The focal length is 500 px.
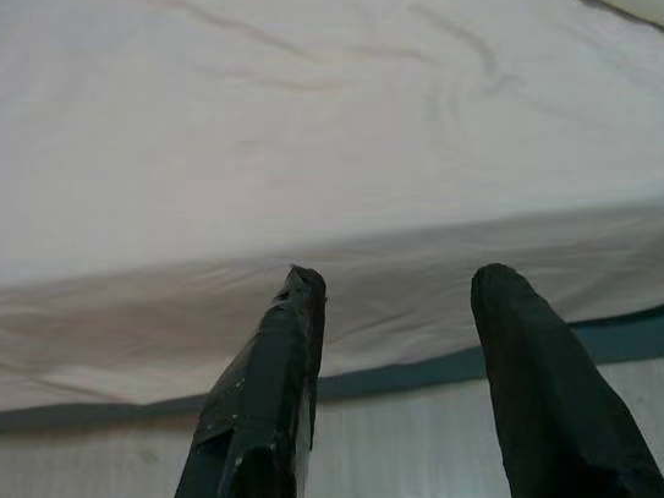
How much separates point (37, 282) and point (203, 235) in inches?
6.91

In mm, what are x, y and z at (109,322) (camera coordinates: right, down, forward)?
(-233, 77, 530)

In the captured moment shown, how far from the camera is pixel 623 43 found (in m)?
0.52

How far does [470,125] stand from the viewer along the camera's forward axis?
0.49 m

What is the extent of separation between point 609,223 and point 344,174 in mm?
246

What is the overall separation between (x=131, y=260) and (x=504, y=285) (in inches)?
17.22

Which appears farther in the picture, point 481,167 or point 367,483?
point 367,483

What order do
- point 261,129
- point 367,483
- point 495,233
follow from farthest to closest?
1. point 367,483
2. point 261,129
3. point 495,233

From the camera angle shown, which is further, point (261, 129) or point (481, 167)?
point (261, 129)

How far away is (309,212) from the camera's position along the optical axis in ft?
1.51

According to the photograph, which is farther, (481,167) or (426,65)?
(426,65)

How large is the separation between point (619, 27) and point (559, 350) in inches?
23.73

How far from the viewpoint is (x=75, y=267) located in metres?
0.48

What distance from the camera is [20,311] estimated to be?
0.52 metres

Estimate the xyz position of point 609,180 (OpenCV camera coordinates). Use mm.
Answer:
(248, -61, 431)

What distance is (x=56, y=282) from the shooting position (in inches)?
19.26

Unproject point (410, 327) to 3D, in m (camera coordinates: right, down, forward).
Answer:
(0.087, 0.085, 0.542)

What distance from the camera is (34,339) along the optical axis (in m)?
0.55

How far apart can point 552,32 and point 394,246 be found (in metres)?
0.32

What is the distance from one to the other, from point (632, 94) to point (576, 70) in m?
0.06

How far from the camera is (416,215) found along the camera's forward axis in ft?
1.48

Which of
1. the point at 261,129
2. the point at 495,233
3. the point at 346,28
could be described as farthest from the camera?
the point at 346,28

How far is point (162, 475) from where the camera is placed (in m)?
0.77
